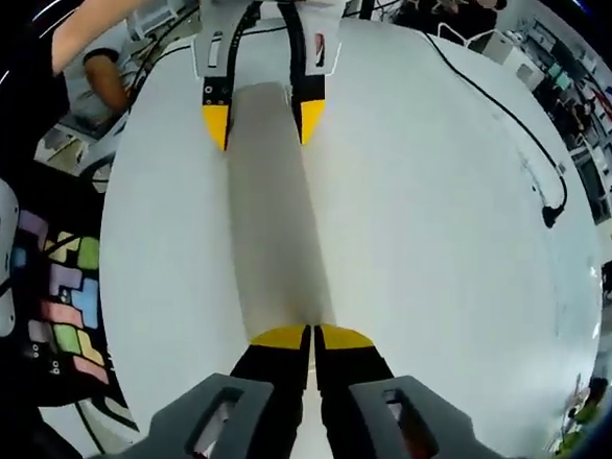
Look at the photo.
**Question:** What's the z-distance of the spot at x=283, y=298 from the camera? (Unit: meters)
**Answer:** 0.134 m

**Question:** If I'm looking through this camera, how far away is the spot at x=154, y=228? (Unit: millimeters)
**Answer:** 163 mm

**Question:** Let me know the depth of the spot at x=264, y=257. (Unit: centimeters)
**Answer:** 14.2 cm

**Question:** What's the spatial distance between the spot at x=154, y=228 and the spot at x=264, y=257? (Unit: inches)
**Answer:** 4.4 in

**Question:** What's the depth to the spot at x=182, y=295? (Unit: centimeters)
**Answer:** 14.9 cm

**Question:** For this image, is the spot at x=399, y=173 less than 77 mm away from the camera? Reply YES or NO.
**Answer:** NO

